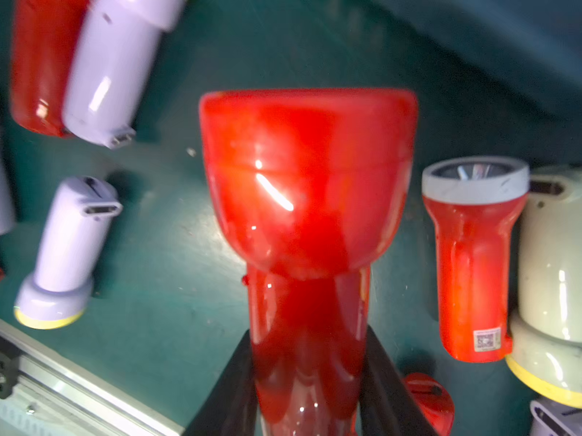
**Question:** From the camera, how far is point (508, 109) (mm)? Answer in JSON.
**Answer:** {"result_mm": 141}

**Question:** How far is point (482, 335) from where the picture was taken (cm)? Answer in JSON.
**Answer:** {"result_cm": 14.9}

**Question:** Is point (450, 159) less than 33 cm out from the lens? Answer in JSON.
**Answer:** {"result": true}

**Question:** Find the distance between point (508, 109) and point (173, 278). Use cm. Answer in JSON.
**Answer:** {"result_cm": 27.0}

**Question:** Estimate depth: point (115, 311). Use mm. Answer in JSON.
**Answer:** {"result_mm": 242}

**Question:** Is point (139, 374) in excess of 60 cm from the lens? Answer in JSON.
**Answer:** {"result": false}

